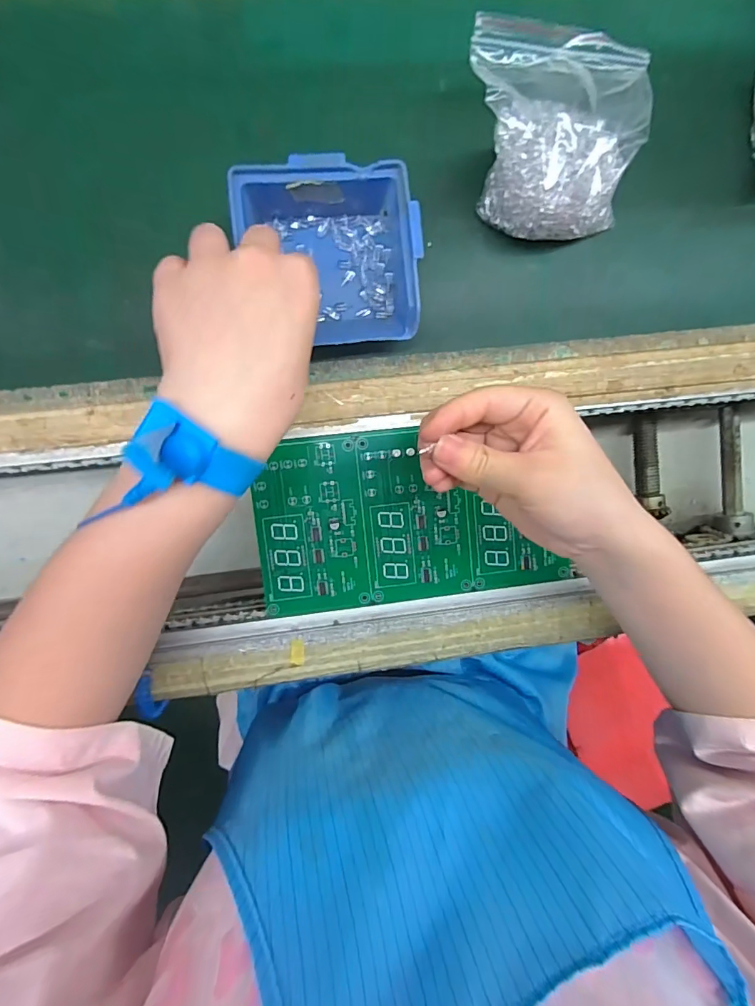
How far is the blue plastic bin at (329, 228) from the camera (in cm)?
28.2
